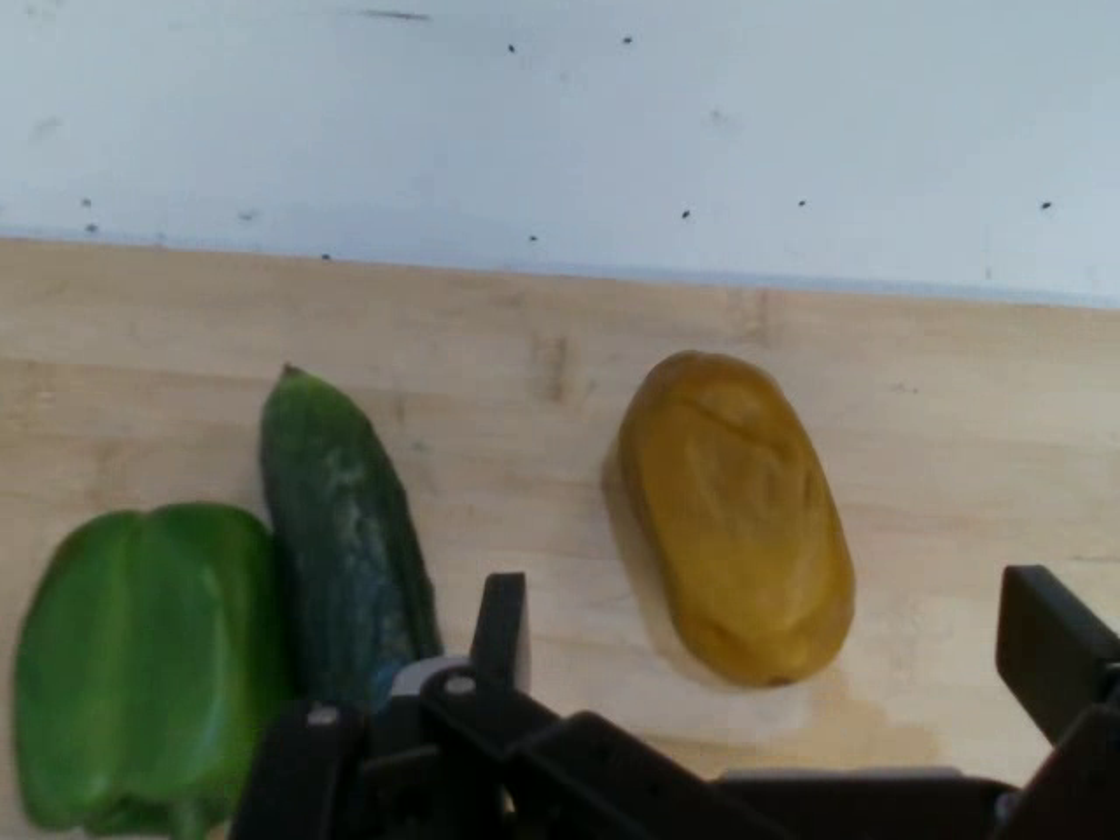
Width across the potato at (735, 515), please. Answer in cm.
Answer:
4.7 centimetres wide.
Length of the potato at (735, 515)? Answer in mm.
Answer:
It measures roughly 91 millimetres.
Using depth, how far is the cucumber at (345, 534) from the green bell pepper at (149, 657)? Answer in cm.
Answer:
Looks like 5.6 centimetres.
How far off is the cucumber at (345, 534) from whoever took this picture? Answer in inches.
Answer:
The cucumber at (345, 534) sits about 11.2 inches away.
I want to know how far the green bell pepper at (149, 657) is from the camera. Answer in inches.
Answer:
Maybe 10.1 inches.
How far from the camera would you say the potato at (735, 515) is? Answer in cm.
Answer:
About 26.0 centimetres from the camera.
